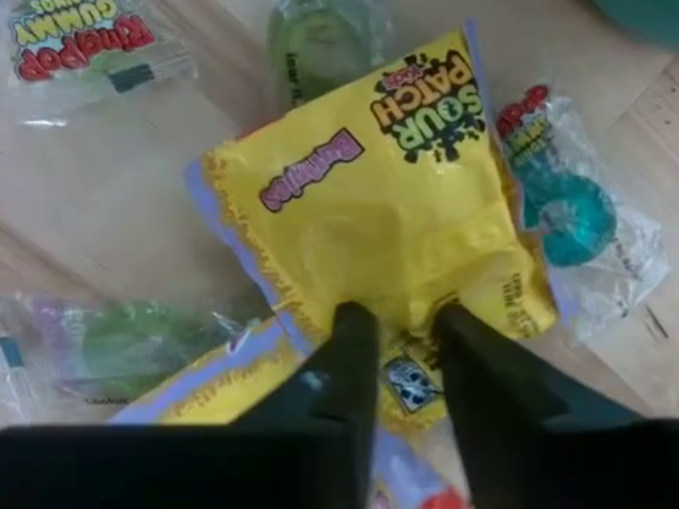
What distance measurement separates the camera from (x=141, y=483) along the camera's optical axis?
3.6 cm

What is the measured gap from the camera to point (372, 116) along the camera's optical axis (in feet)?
0.302

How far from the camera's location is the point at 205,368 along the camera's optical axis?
11.6cm

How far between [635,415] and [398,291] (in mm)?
49

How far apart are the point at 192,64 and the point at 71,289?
0.212 ft

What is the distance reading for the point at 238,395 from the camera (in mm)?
113

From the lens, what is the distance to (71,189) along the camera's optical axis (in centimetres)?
11.9

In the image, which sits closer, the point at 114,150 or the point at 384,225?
the point at 384,225

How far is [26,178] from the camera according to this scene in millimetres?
119

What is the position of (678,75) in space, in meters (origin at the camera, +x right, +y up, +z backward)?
(0.088, 0.046, -0.114)

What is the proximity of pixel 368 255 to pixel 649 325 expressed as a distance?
0.301 feet

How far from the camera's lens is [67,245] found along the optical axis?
122 mm

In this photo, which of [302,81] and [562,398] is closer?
[562,398]

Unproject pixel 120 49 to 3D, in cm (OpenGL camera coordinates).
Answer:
(-5.0, 4.7, -11.1)

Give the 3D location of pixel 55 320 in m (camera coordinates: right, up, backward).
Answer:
(-0.073, -0.017, -0.126)

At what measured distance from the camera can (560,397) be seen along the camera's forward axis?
63 mm

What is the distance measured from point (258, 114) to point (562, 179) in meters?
0.078

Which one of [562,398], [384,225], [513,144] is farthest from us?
[513,144]

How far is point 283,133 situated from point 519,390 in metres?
0.063

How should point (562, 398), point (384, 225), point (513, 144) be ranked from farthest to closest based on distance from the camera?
point (513, 144) > point (384, 225) > point (562, 398)

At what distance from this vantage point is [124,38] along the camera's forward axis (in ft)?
0.361

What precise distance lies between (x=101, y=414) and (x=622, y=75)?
16.4cm
